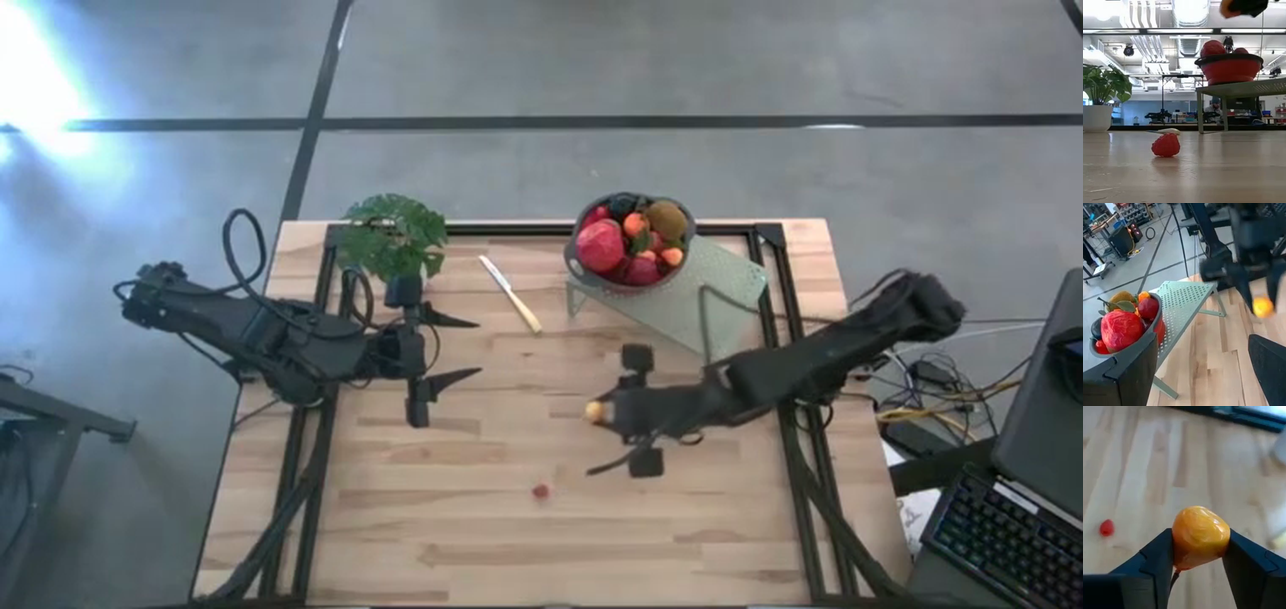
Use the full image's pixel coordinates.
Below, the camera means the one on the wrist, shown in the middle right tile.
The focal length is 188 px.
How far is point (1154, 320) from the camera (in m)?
0.39
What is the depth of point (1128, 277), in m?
3.61
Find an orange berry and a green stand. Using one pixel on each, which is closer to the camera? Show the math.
Orange berry: pixel (1263, 306), depth ≈ 28.5 cm
Green stand: pixel (1185, 309), depth ≈ 51.2 cm
Compare the depths: 28.5 < 51.2
Closer to the camera: orange berry
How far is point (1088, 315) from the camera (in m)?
3.18
